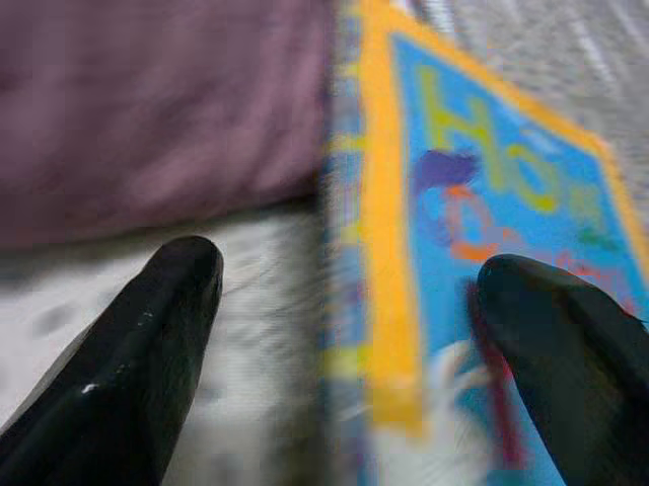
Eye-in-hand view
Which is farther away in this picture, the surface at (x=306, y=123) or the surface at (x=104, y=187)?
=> The surface at (x=306, y=123).
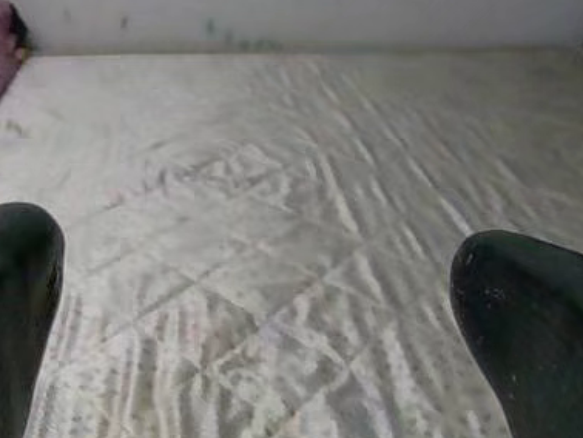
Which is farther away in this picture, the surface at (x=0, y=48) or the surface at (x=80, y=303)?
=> The surface at (x=0, y=48).
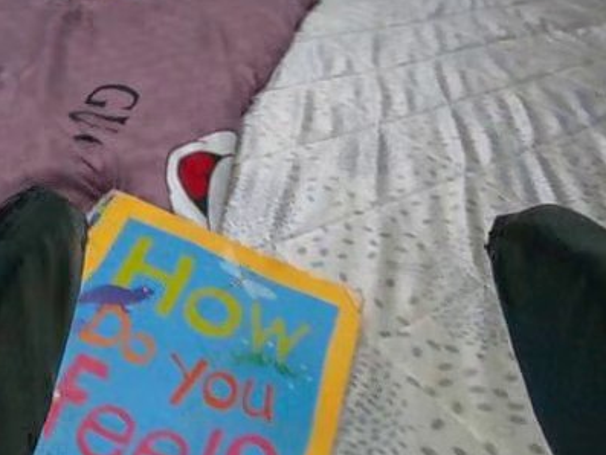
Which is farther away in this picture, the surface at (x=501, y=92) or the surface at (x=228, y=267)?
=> The surface at (x=501, y=92).
